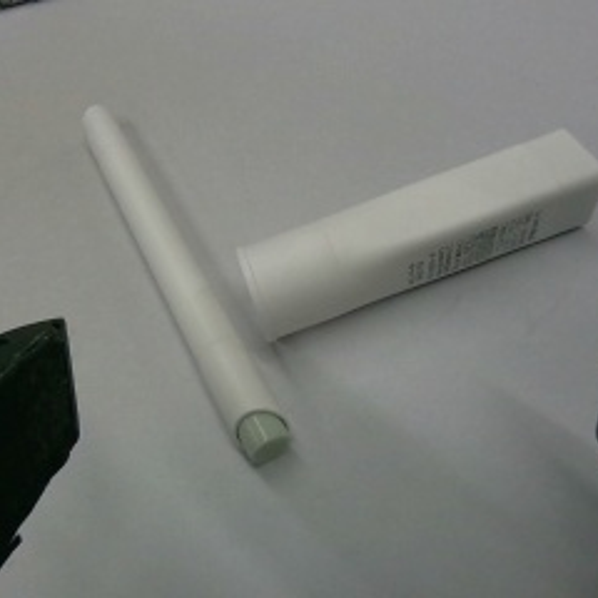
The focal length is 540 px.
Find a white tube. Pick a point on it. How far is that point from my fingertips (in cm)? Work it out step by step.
Where the fingertips would meet: at (328, 330), depth ≈ 11.2 cm
White tube: at (252, 417), depth ≈ 11.9 cm
Ahead = object depth - fingertip depth = 11.9 - 11.2 = 0.7 cm
Right of the fingertips ≈ -1.6 cm
Down from the fingertips ≈ 2.0 cm
Distance = √(ahead² + right² + down²) = √(0.7² + (-1.6)² + 2.0²) = 2.7 cm
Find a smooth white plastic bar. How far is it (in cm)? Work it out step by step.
Position in the image: (517, 198)
Edges: (409, 188), (442, 277)
Apparent size = √((442 - 409)² + (277 - 188)²) = 95 px
Physical size ≈ 2.4 cm
Depth = focal length · physical size / apparent size = 540 · 2.4 / 95 = 13.6 cm
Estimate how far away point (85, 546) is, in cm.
12.1
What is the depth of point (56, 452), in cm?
8.1
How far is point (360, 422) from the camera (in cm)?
12.4
